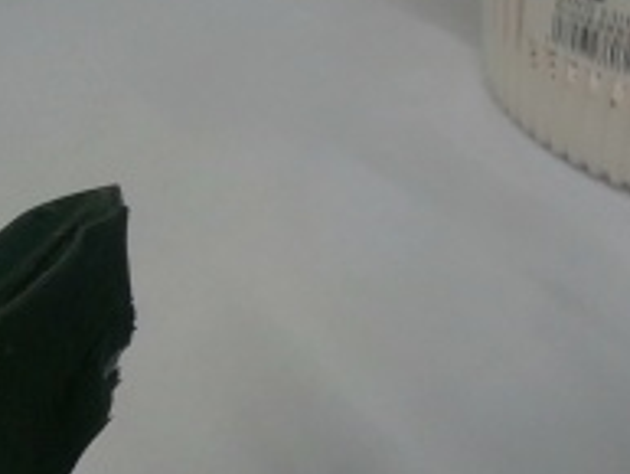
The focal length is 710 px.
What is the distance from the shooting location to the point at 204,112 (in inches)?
10.98

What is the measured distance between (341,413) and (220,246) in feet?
0.234

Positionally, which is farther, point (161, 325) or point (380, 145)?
point (380, 145)

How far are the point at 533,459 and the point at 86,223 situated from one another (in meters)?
0.128

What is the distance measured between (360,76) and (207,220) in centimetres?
9.3

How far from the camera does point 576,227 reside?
0.216 metres

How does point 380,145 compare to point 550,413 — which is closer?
point 550,413

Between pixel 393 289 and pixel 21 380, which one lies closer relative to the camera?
pixel 21 380

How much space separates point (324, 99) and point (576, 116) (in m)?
0.100

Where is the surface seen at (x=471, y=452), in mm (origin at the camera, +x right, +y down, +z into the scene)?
(38, 51, 172)

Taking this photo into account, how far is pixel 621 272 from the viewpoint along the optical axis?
0.662ft

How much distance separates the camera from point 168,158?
0.857ft

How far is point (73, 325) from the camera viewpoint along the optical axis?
0.080 metres

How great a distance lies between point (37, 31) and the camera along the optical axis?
33.9cm

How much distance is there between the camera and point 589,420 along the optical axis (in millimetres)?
173

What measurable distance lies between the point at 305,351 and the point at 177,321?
4.0 centimetres

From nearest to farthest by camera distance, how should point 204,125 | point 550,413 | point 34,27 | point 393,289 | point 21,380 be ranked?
point 21,380 < point 550,413 < point 393,289 < point 204,125 < point 34,27

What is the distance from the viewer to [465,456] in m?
0.172

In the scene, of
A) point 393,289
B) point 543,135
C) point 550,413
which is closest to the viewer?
point 550,413

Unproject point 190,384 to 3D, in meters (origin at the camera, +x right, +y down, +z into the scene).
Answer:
(-0.033, 0.039, 0.195)

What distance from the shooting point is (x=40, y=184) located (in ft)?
0.852

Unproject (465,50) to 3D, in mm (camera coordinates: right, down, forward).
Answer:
(63, -78, 288)

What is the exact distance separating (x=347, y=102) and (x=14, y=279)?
8.35 inches
